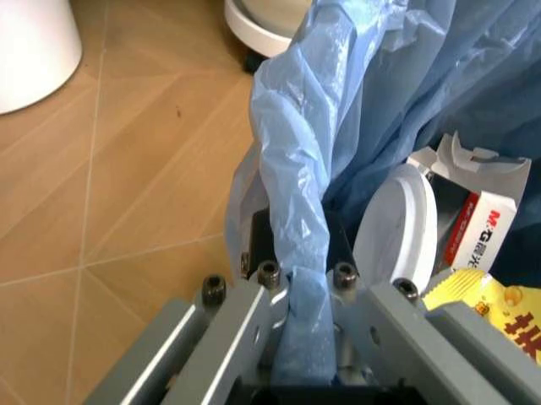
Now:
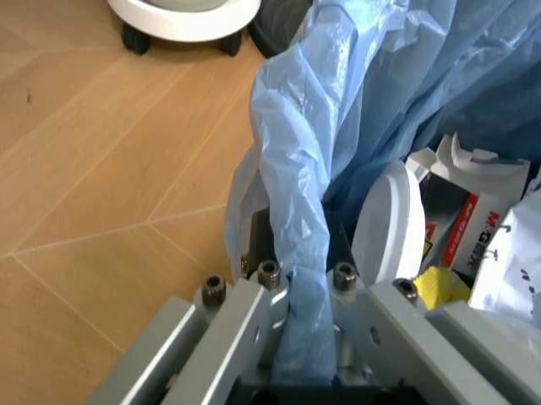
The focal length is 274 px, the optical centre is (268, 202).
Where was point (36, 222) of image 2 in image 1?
[209, 215]
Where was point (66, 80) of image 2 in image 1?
[203, 98]
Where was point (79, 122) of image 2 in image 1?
[223, 133]
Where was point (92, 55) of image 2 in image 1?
[219, 76]
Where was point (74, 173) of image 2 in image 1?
[229, 175]
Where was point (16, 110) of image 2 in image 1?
[172, 123]
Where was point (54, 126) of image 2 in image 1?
[204, 136]
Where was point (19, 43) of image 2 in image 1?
[160, 67]
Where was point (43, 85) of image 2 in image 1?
[187, 102]
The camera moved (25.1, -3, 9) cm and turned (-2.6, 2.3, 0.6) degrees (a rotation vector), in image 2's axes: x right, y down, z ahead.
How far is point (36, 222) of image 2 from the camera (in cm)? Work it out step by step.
In image 1: (209, 215)
Lens distortion: small
With the camera's turn undone = (209, 215) rotated by (2.6, -2.3, -0.6) degrees = (198, 203)
Disparity in x = 198 - 36 = 162 px
Pixels from centre = 198 - 268 = -70 px
Depth = (focal length · move right - pixels from centre · move ahead) / disparity = (274 · 25.1 - (-70) · 9) / 162 = (6877.4 - (-630)) / 162 = 7507.4 / 162 = 46.3 cm
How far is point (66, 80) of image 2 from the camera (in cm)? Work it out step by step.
In image 1: (203, 98)
Lens distortion: small, but non-square pixels can throw off triangulation
Estimated depth ≈ 60.1 cm
